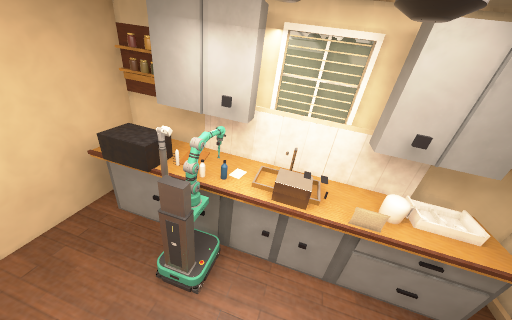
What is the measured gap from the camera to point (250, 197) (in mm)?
1928

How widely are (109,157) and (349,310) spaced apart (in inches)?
117.02

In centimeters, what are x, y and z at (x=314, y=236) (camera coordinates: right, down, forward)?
(58.6, 76.6, 200.2)

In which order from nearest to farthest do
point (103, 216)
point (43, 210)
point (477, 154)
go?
point (477, 154), point (43, 210), point (103, 216)

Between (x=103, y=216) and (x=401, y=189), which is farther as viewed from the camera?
(x=103, y=216)

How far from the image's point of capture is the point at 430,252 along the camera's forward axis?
63.93 inches

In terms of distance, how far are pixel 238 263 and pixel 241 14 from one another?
8.236 feet

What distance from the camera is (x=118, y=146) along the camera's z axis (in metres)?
2.032

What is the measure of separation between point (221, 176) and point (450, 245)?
7.106 ft

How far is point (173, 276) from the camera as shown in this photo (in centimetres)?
189.6

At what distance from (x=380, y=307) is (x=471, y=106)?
2.071 metres

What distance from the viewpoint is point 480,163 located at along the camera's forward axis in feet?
5.452

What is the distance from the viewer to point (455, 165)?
5.643 feet

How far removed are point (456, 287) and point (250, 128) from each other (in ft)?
8.187

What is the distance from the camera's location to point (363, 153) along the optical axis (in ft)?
7.139

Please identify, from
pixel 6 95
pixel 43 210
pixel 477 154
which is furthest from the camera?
pixel 43 210

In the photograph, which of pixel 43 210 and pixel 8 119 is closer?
pixel 8 119

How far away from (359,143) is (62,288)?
10.662 ft

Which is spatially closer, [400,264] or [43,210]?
[400,264]

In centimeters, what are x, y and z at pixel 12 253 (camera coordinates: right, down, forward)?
(-255.0, 97.9, 209.2)

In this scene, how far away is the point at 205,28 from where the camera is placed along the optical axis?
70.95 inches

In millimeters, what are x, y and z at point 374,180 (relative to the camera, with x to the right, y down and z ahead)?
(1347, 233, 2272)

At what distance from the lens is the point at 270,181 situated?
2.227 m
